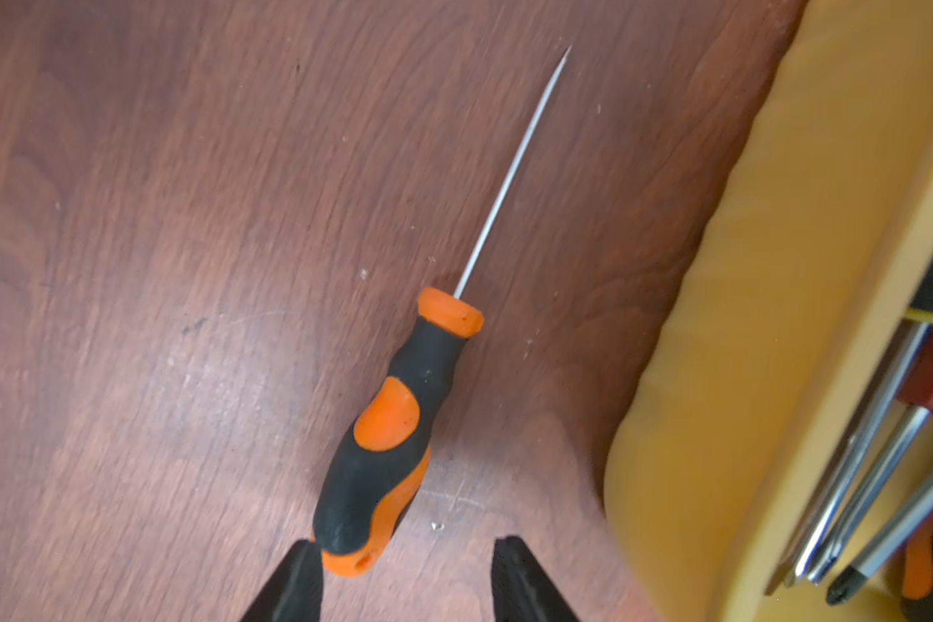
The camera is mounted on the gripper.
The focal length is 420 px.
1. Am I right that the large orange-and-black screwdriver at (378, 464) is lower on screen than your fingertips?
No.
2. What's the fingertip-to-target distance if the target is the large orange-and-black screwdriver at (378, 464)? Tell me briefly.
The distance from the fingertips to the large orange-and-black screwdriver at (378, 464) is 29 millimeters.
